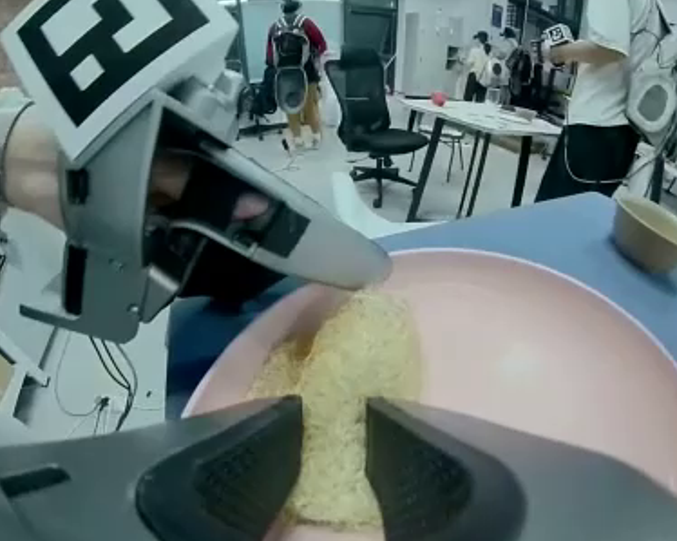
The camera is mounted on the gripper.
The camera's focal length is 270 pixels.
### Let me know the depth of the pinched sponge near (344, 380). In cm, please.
About 11.5 centimetres

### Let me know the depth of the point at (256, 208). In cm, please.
About 9.5 centimetres

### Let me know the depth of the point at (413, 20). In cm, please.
About 319.6 centimetres

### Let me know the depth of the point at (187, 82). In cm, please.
About 7.0 centimetres

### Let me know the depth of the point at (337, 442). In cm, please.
About 10.7 centimetres

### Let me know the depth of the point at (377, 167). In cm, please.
About 202.6 centimetres

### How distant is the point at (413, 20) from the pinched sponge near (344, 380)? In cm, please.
About 508.7 centimetres

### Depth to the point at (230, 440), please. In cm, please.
About 6.8 centimetres

